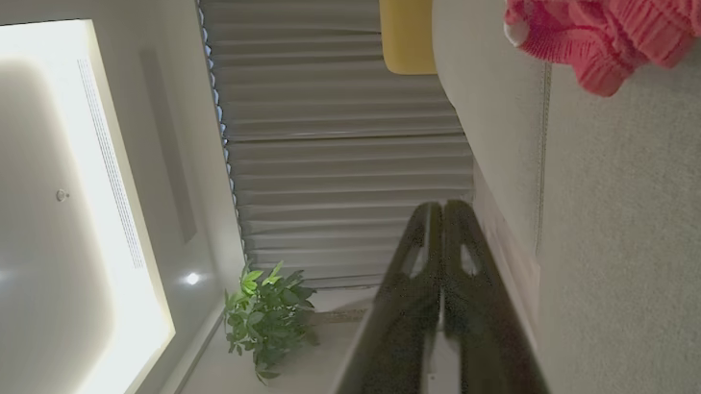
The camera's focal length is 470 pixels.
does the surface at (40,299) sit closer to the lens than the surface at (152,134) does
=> yep
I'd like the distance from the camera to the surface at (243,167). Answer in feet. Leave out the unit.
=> 13.6
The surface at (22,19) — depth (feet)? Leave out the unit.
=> 8.3
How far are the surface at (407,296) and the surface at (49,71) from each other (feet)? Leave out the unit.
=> 10.1
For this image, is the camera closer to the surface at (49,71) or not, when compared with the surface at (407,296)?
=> nope
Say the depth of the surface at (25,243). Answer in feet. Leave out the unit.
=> 8.3
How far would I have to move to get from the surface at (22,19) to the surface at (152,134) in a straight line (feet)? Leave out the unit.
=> 4.0
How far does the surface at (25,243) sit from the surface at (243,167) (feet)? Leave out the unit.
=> 5.9
